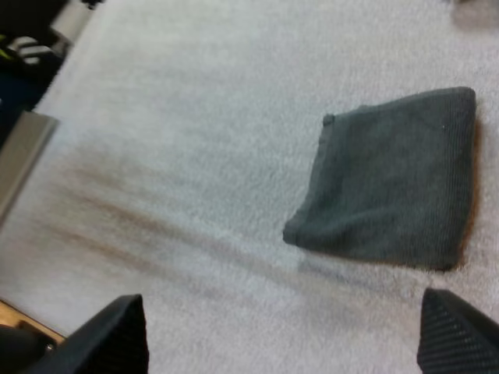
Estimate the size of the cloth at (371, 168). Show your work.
Actual span ≈ 14.4 cm
Endpoints: (314, 161), (473, 181)
Span in pixels = √((473 - 314)² + (181 - 161)²) = 160 px
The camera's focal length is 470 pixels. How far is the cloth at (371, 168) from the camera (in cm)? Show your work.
Depth = focal length · actual span / span in pixels = 470 · 14.4 / 160 = 42.3 cm
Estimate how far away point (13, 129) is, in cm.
73.1
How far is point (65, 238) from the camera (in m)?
0.593
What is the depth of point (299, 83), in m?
0.525
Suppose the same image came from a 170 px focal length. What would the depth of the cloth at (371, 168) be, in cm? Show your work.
Depth = focal length · actual span / span in pixels = 170 · 14.4 / 160 = 15.3 cm
